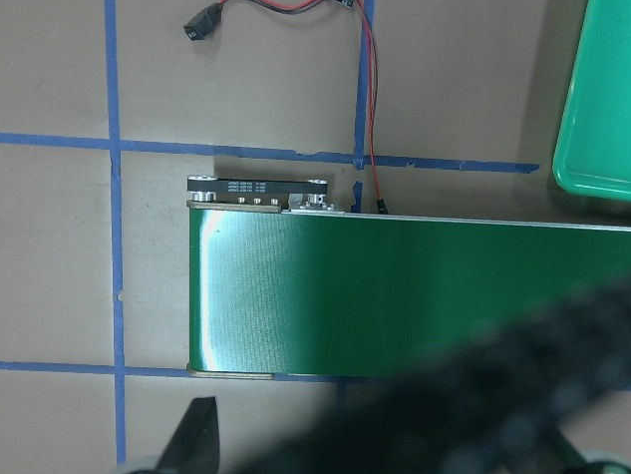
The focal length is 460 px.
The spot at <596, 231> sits 41.1cm from the camera.
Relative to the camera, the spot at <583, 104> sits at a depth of 45.8cm.
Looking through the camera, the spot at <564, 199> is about 47.9cm away.
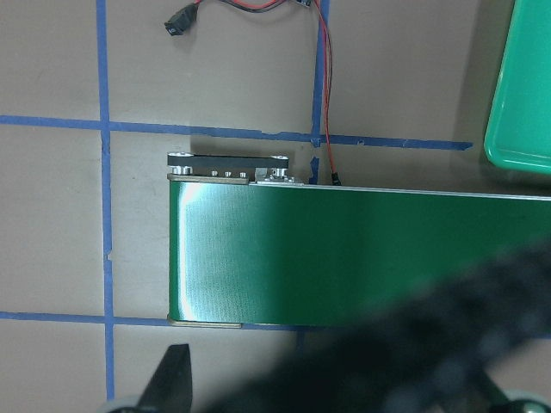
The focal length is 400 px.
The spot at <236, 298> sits 41.6cm from the camera.
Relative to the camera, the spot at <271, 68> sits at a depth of 44.6cm.
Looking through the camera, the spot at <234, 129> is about 45.8cm away.
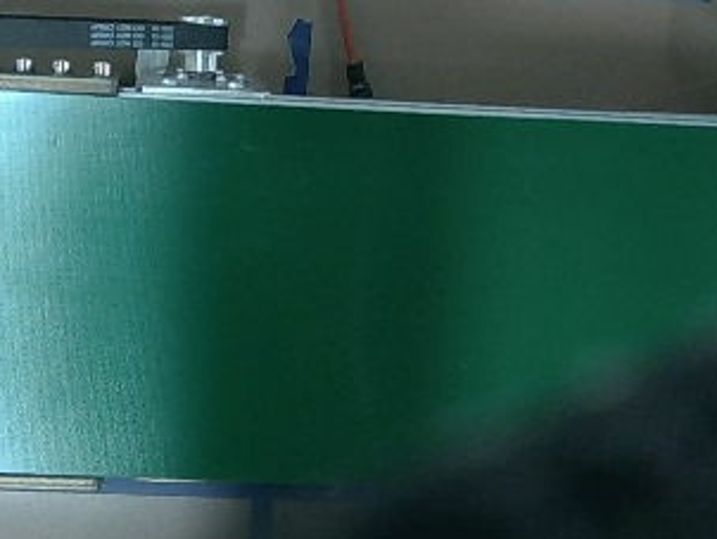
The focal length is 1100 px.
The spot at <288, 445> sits 43.3cm from the camera.
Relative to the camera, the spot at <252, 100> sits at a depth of 39.2cm.
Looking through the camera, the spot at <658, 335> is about 44.5cm away.
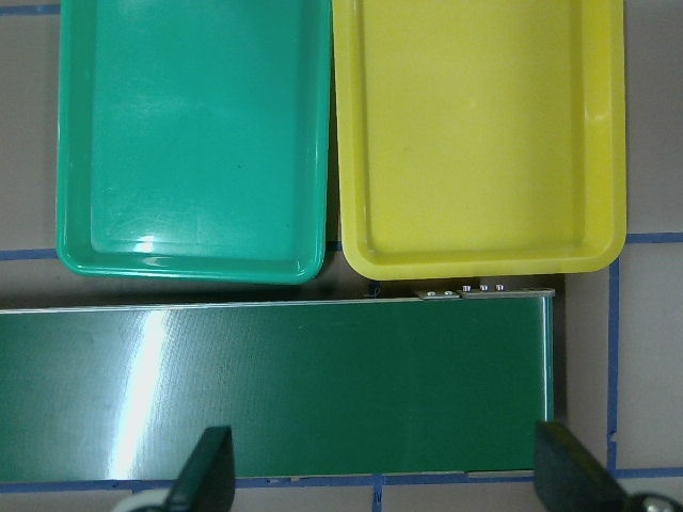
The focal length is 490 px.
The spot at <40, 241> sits 48.7cm from the camera.
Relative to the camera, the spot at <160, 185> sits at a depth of 48.3cm.
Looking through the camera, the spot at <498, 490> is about 50.1cm away.
